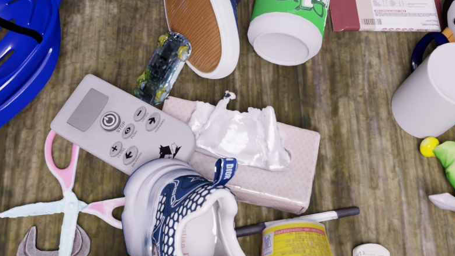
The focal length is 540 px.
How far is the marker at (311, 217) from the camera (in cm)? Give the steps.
Edge pixels: (235, 232), (359, 210)
Physical size across the line of sight: about 13.9 cm
Size in pixels = sqrt((359 - 235)^2 + (232 - 210)^2) = 126 px
Distance = focal length * physical size / size in pixels = 540 * 13.9 / 126 = 59.6 cm
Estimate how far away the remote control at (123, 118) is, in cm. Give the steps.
Edge pixels: (67, 99), (185, 161)
Physical size across the line of sight: about 13.9 cm
Size in pixels = sqrt((185 - 67)^2 + (161 - 99)^2) = 133 px
Distance = focal length * physical size / size in pixels = 540 * 13.9 / 133 = 56.4 cm
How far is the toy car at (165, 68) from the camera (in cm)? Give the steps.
Edge pixels: (180, 34), (145, 102)
Physical size across the line of sight: about 8.7 cm
Size in pixels = sqrt((180 - 145)^2 + (102 - 34)^2) = 76 px
Distance = focal length * physical size / size in pixels = 540 * 8.7 / 76 = 61.8 cm
